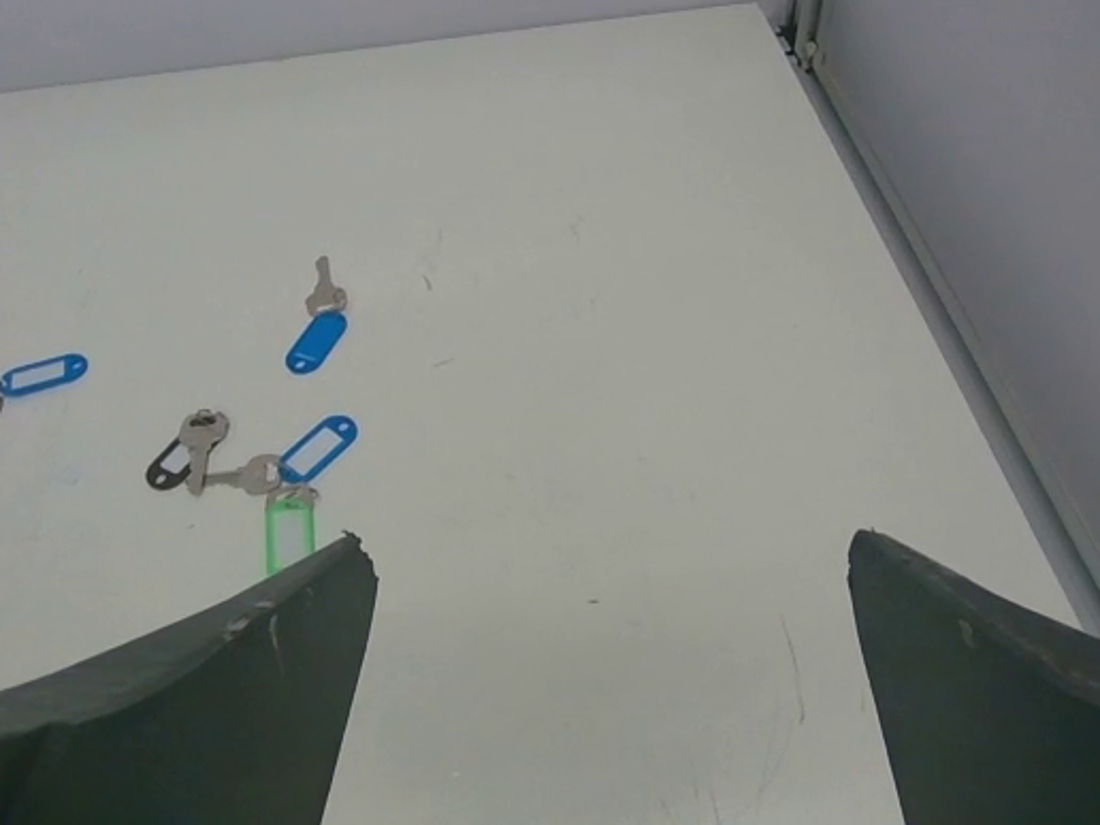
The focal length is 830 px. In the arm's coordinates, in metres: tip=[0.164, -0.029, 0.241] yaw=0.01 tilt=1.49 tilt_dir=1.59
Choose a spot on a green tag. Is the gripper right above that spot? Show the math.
Green tag: pixel (288, 516)
Spot straight below the gripper: (627, 821)
Gap right in the image ≈ -0.174 m
Gap up in the image ≈ 0.146 m
Image right, in the arm's axes = (cos(yaw), sin(yaw)) = (cos(0.01), sin(0.01)) = (1.000, 0.010)
Image up, in the arm's axes = (-sin(yaw), cos(yaw)) = (-0.010, 1.000)
Move = gap right * image right + gap up * image up = -0.174 * (1.000, 0.010) + 0.146 * (-0.010, 1.000) = (-0.175, 0.144) m
Target = tip + move = (0.164, -0.029) + (-0.175, 0.144) = (-0.011, 0.115) m
Distance to move = sqrt((-0.175)^2 + 0.144^2) = 0.227 m
Lined up (within 0.02 m)? 0.227 >= 0.02, so no
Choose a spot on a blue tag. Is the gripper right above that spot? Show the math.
Blue tag: pixel (327, 329)
Spot straight below the gripper: (627, 821)
Gap right in the image ≈ -0.179 m
Gap up in the image ≈ 0.274 m
Image right, in the arm's axes = (cos(yaw), sin(yaw)) = (cos(0.01), sin(0.01)) = (1.000, 0.010)
Image up, in the arm's axes = (-sin(yaw), cos(yaw)) = (-0.010, 1.000)
Move = gap right * image right + gap up * image up = -0.179 * (1.000, 0.010) + 0.274 * (-0.010, 1.000) = (-0.182, 0.272) m
Target = tip + move = (0.164, -0.029) + (-0.182, 0.272) = (-0.018, 0.243) m
Distance to move = sqrt((-0.182)^2 + 0.272^2) = 0.327 m
Lined up (within 0.02 m)? 0.327 >= 0.02, so no
